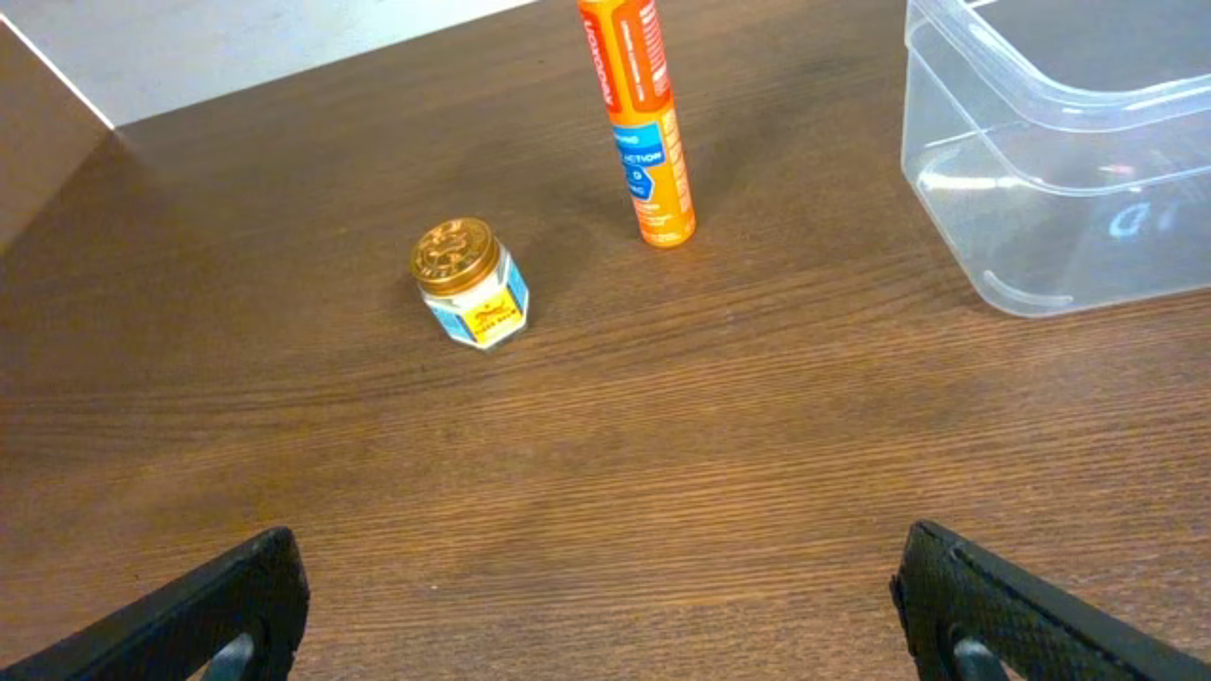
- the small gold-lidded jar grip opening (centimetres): 4
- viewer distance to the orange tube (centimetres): 25
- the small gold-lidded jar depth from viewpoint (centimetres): 26
